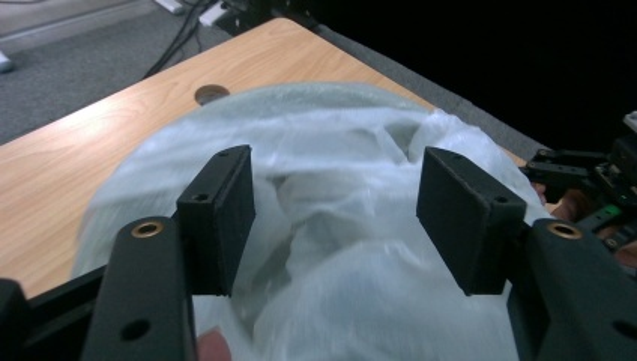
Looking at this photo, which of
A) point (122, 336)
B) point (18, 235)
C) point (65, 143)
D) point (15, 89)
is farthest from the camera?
point (15, 89)

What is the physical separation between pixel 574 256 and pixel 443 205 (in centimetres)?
3.6

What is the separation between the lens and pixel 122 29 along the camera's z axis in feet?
4.827

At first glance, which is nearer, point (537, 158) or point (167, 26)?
point (537, 158)

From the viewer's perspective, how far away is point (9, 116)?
109.9 centimetres

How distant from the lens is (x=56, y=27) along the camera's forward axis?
4.564 feet

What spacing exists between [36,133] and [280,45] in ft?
1.188

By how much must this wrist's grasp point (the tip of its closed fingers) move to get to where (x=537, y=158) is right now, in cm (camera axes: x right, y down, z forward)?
(21.4, -1.7, 21.6)

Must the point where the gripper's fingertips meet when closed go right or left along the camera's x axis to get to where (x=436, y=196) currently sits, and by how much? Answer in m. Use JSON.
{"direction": "right", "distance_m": 0.032}

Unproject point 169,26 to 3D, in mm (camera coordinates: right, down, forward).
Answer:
(-715, -738, 1548)

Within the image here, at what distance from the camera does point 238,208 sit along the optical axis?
9.2cm

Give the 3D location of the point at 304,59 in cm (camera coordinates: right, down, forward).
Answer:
(-2.4, -20.3, 54.5)

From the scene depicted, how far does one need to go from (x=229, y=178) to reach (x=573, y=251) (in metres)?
0.081

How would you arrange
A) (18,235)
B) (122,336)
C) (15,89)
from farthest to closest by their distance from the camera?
1. (15,89)
2. (18,235)
3. (122,336)

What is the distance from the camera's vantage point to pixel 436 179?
100mm

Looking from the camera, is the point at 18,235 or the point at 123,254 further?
the point at 18,235

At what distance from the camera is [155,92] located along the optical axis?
0.440 m

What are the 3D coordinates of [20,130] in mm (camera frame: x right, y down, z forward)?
(-991, -168, 1076)

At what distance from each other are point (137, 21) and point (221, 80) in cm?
140.0

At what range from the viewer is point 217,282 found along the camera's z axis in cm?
8.0

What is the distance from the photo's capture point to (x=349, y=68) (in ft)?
1.813

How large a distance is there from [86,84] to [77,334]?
1506 mm

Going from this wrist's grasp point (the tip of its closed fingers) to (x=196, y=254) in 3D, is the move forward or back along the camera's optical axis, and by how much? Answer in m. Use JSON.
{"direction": "back", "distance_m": 0.029}

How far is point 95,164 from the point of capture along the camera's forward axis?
0.360 m

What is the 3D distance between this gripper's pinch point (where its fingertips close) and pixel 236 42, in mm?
504

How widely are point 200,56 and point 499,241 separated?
0.523 m

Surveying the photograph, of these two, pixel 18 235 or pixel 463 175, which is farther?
pixel 18 235
